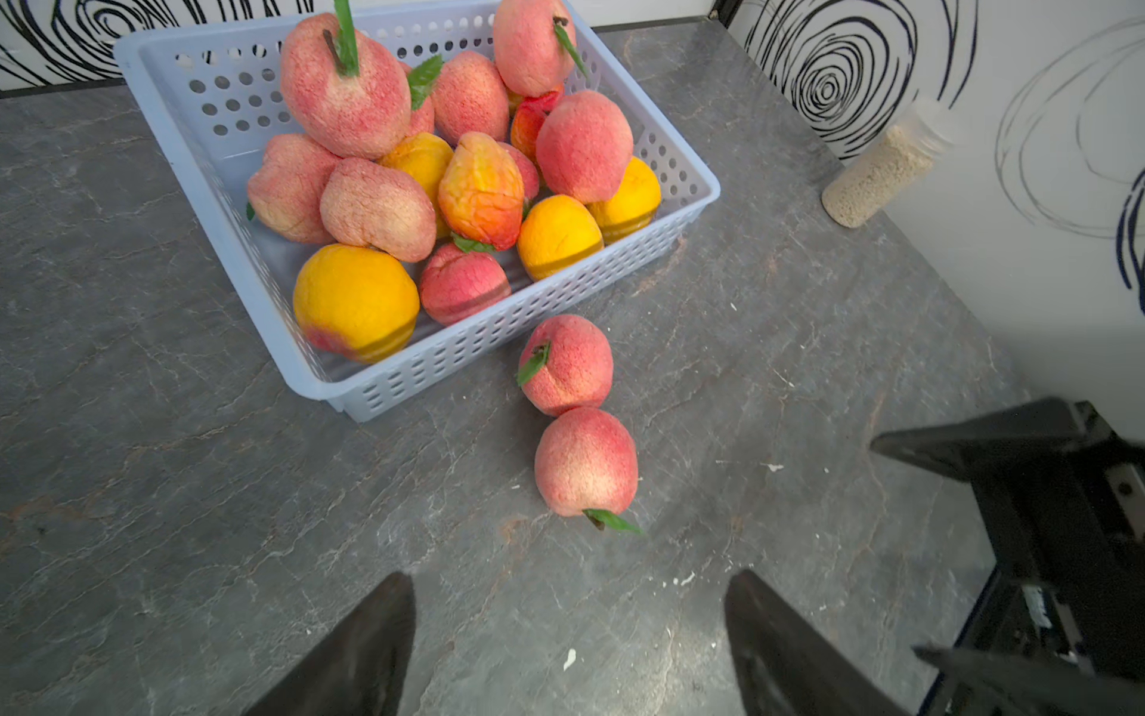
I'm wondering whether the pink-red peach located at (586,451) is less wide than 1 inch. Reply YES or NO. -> NO
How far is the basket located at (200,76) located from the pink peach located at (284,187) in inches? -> roughly 4.0 inches
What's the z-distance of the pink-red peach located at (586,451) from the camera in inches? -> roughly 9.2 inches
